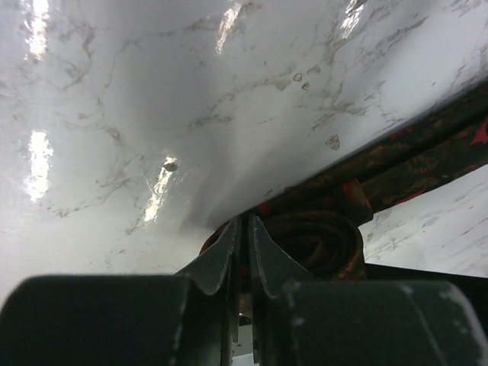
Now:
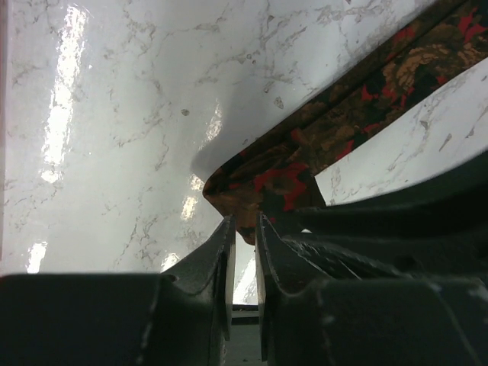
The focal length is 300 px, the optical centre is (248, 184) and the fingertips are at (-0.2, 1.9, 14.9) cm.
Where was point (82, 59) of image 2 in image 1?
out of view
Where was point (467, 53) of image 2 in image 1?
out of view
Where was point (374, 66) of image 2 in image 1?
out of view
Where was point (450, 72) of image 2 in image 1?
out of view
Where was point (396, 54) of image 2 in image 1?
out of view
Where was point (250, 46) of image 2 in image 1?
[304, 58]
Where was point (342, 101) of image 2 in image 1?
[440, 143]
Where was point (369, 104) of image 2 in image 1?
[477, 150]
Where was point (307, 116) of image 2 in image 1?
[376, 163]
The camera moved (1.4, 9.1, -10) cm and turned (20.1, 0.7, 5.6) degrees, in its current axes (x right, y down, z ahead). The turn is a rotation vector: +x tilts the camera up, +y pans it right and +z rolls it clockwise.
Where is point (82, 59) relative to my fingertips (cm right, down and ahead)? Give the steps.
Match in image 1: out of view, so can't triangulate
Depth ≈ 18.2 cm
Right of the camera ≈ -10.2 cm
Down from the camera ≈ -7.7 cm
From the fingertips = (right, down, depth) - fingertips = (-10.2, -7.7, 18.2) - (-0.2, 1.9, 14.9) = (-10.0, -9.6, 3.3) cm
Would closing now pinch that exact spot? no
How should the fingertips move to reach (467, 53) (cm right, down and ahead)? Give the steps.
Match in image 1: out of view, so can't triangulate
Depth ≈ 26.5 cm
Right of the camera ≈ 19.7 cm
Down from the camera ≈ -11.7 cm
From the fingertips = (right, down, depth) - fingertips = (19.7, -11.7, 26.5) - (-0.2, 1.9, 14.9) = (19.9, -13.6, 11.6) cm
Would closing now pinch that exact spot? no
